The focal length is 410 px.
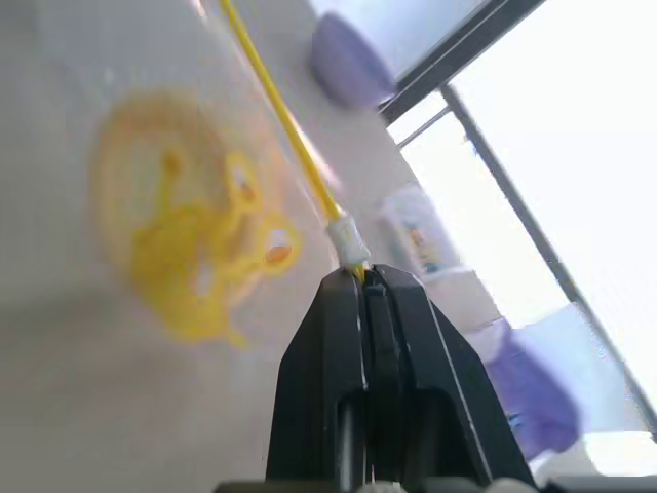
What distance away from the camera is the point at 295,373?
0.064 meters

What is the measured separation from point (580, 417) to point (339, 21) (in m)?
0.495

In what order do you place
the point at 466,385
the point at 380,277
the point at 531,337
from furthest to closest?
the point at 531,337 > the point at 380,277 > the point at 466,385

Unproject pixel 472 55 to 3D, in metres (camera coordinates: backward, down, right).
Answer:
(-0.760, -0.366, 0.284)

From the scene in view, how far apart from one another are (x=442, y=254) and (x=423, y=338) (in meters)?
0.357

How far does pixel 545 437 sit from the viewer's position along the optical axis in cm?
33.7

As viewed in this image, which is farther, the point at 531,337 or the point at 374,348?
the point at 531,337

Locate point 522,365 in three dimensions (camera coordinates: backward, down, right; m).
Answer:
(-0.327, 0.096, 0.162)

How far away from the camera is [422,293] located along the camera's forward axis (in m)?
0.076

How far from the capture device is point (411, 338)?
0.215 feet

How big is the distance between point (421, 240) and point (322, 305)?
0.364m

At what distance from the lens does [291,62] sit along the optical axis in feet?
1.424

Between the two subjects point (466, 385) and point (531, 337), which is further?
point (531, 337)

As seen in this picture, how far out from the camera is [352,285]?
7.9 centimetres

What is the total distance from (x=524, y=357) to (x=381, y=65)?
348 millimetres

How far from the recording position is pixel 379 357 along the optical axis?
0.064m

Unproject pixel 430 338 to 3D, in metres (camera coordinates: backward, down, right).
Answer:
(-0.066, 0.015, 0.018)

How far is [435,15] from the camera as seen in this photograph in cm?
77.0

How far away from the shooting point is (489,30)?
2.458 feet

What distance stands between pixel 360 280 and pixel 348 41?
1.570 ft

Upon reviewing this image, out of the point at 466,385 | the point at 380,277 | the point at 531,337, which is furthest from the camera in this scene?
the point at 531,337

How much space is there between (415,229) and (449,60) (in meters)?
0.502
